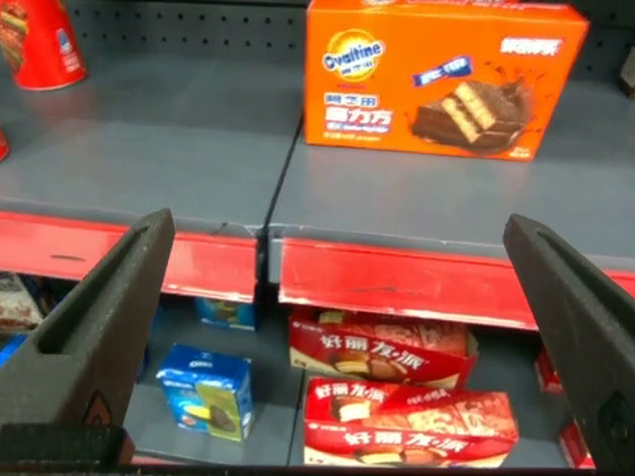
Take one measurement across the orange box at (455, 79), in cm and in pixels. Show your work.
Real size ≈ 16.6 cm
Edges: (305, 74), (564, 83)
Apparent size = √((564 - 305)² + (83 - 74)²) = 259 px
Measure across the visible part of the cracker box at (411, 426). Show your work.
Real size ≈ 22.3 cm
Edges: (305, 419), (517, 434)
Apparent size = √((517 - 305)² + (434 - 419)²) = 213 px
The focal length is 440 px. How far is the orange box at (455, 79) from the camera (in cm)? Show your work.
Depth = focal length · real size / apparent size = 440 · 16.6 / 259 = 28.2 cm
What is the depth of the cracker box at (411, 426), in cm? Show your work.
Depth = focal length · real size / apparent size = 440 · 22.3 / 213 = 46.1 cm
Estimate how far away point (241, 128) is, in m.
0.354
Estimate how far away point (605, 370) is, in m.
0.081
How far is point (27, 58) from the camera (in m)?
0.394
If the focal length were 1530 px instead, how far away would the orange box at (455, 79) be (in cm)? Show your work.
Depth = focal length · real size / apparent size = 1530 · 16.6 / 259 = 98.1 cm
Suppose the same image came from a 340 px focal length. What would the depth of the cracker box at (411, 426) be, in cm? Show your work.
Depth = focal length · real size / apparent size = 340 · 22.3 / 213 = 35.6 cm
